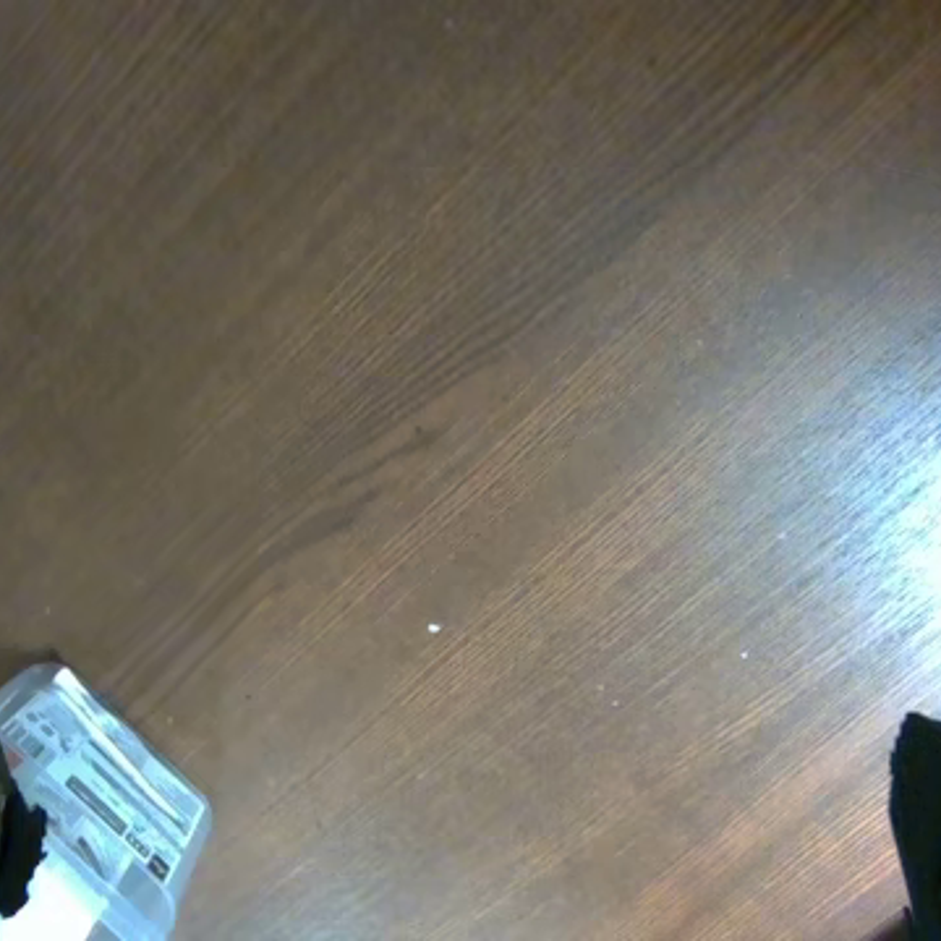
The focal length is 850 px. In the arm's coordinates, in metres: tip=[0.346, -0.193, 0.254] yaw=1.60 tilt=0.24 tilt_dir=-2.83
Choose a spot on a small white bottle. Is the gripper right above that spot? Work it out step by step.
Small white bottle: at (126, 808)
Spot straight below the gripper: (464, 428)
Error right in the image ≈ -0.140 m
Error up in the image ≈ -0.161 m
Image right, in the arm's axes = (cos(yaw), sin(yaw)) = (cos(1.60), sin(1.60)) = (-0.029, 1.000)
Image up, in the arm's axes = (-sin(yaw), cos(yaw)) = (-1.000, -0.029)
Move = error right × image right + error up × image up = -0.140 × (-0.029, 1.000) + (-0.161) × (-1.000, -0.029) = (0.165, -0.135) m
New position = tip + move = (0.346, -0.193) + (0.165, -0.135) = (0.511, -0.328) m
Length of the move = √(0.165² + (-0.135)²) = 0.213 m
Lined up (within 0.02 m)? 0.213 ≥ 0.02, so no
